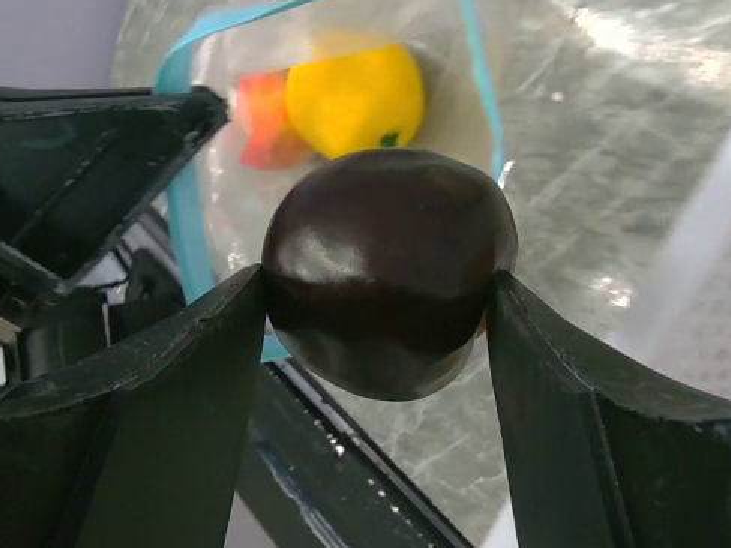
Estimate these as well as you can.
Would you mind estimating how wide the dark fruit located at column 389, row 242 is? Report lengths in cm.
5.5 cm

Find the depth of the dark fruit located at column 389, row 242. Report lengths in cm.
I'd estimate 12.9 cm.

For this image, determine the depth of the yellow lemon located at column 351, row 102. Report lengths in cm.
31.6 cm.

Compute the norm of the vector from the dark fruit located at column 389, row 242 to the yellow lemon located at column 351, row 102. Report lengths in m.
Close to 0.199 m.

